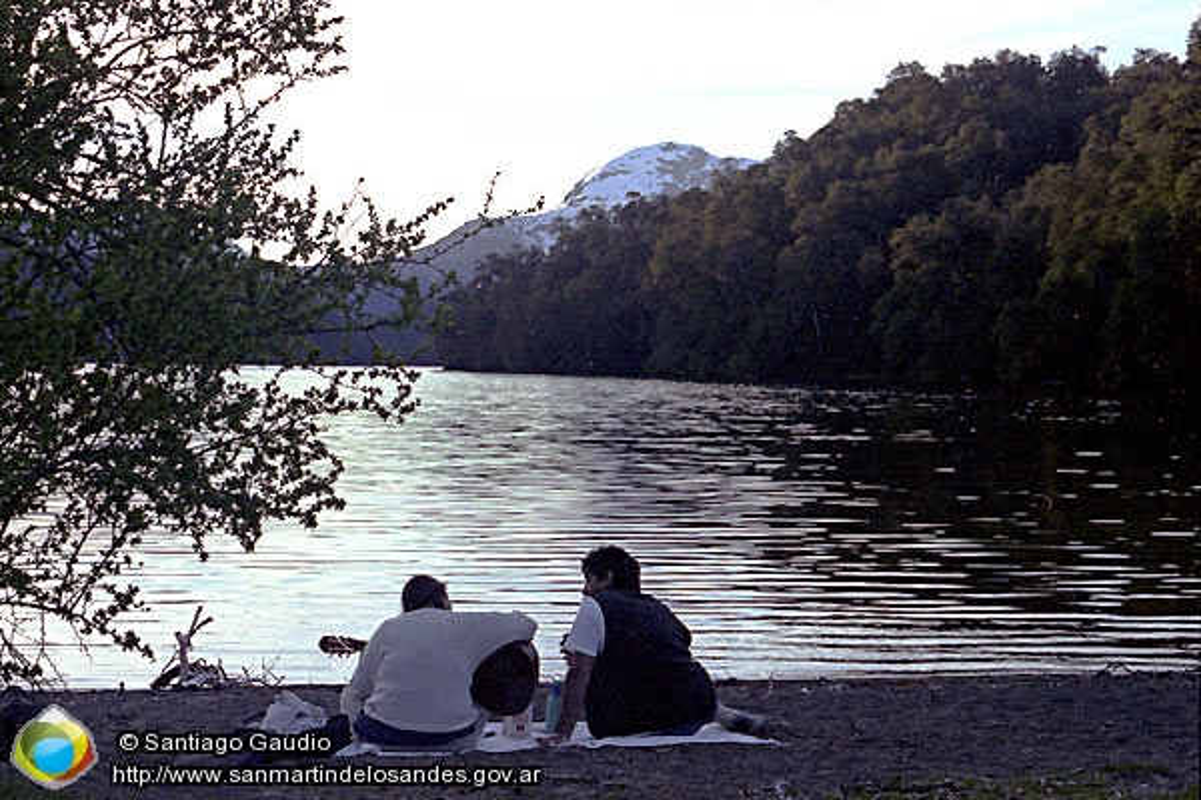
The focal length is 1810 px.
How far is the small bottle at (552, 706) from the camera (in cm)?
1231.2
